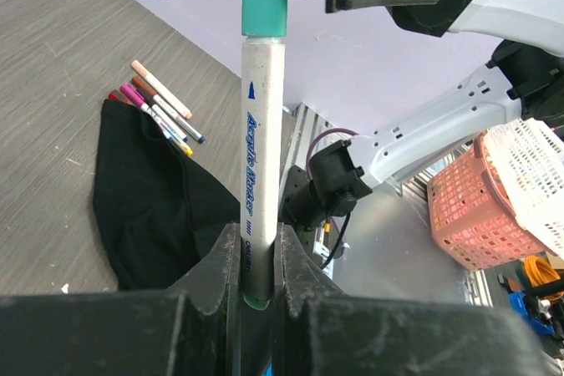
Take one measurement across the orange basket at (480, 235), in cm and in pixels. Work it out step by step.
True size ≈ 24.9 cm
Opposite edges: (447, 166), (500, 264)
Size in pixels = √((500 - 447)² + (264 - 166)²) = 111 px
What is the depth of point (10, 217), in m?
0.35
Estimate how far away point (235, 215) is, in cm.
49.3
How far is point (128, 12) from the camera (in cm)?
62.8
